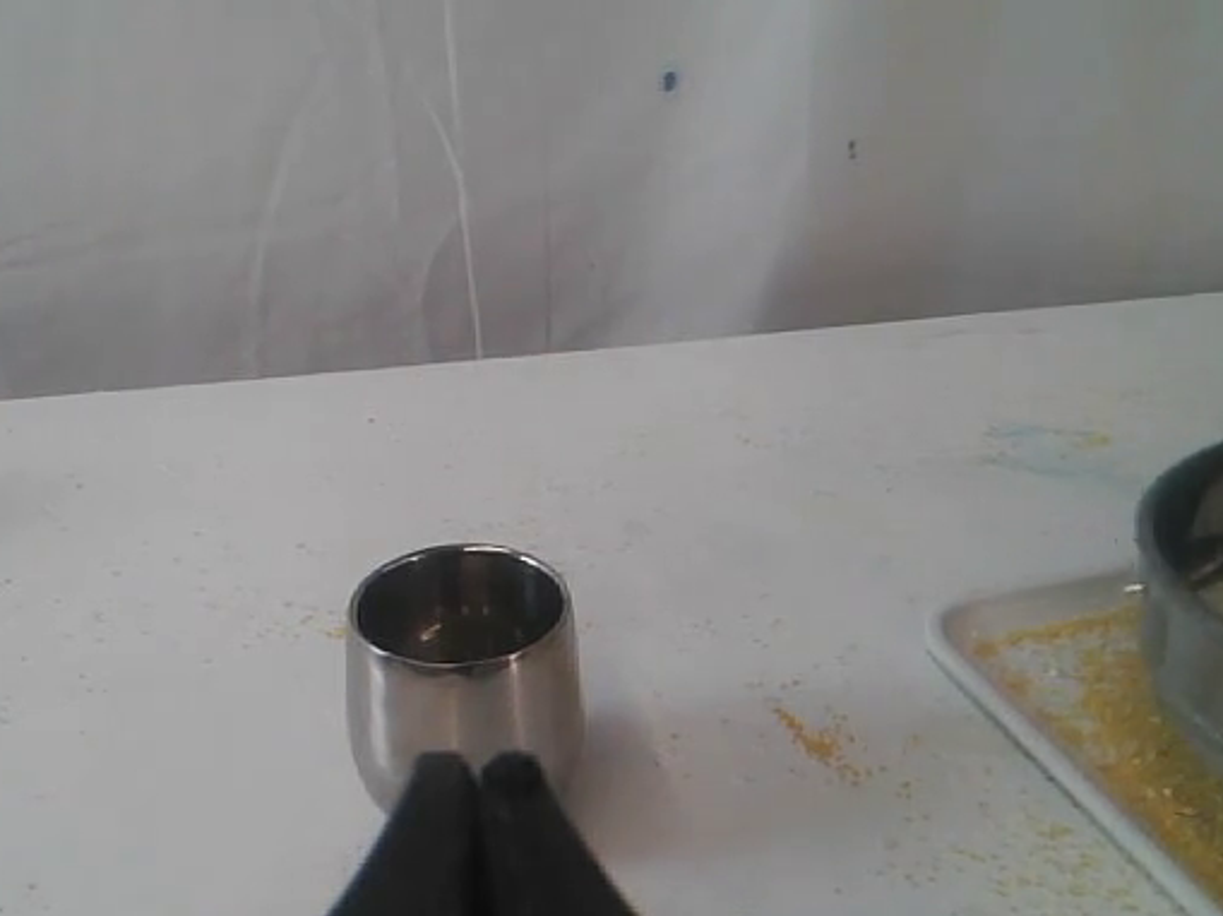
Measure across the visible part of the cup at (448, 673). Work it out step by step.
Real span ≈ 6.7 cm
Edges: (347, 686), (576, 658)
Span in the image = √((576 − 347)² + (686 − 658)²) = 231 px
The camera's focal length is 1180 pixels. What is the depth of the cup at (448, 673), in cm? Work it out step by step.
Distance from the camera = focal length × real span / span in the image = 1180 × 6.7 / 231 = 34.2 cm
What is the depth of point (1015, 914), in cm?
33.3
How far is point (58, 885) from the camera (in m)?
0.362
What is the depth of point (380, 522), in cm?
55.5
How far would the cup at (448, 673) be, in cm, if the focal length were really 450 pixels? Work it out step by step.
Distance from the camera = focal length × real span / span in the image = 450 × 6.7 / 231 = 13.1 cm
